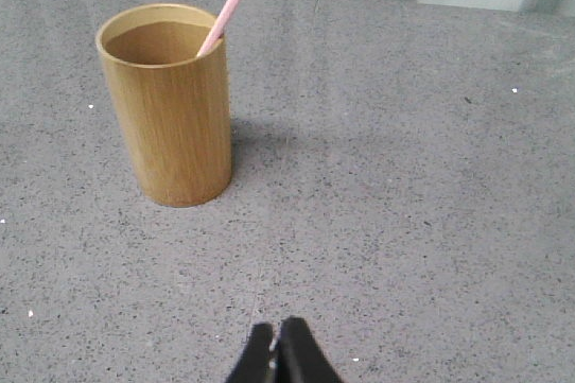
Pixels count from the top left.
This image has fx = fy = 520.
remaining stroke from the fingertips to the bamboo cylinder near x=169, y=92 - 239 millimeters
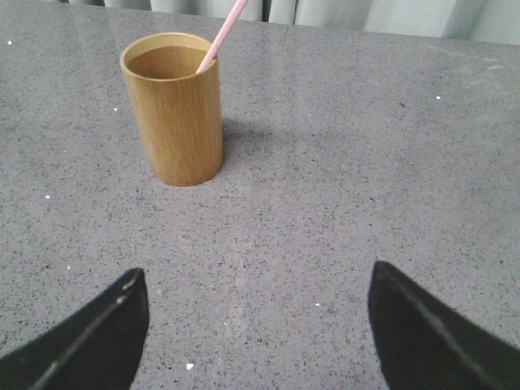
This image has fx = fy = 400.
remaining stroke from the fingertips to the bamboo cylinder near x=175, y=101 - 238 millimeters
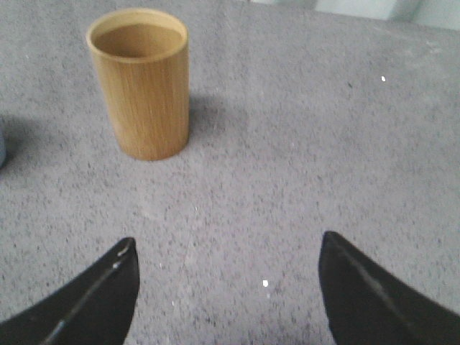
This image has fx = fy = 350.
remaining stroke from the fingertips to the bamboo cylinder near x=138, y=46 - 250 millimeters
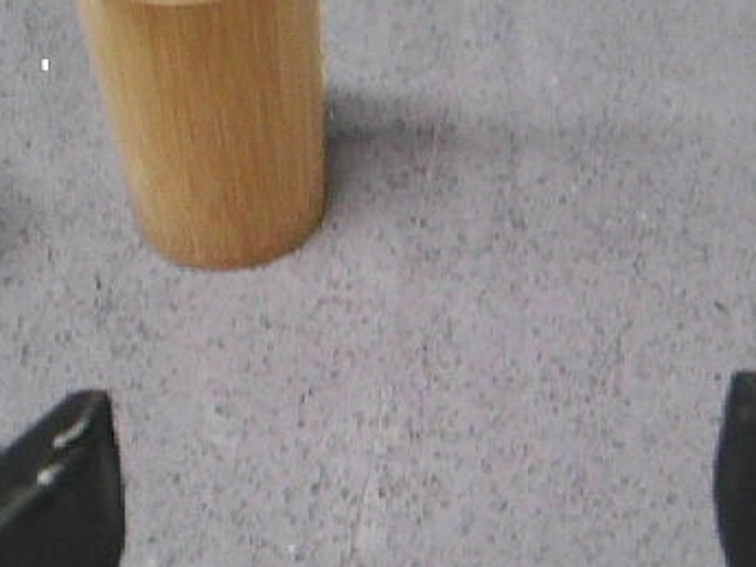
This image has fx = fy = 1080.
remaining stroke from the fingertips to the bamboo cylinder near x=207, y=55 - 239 millimeters
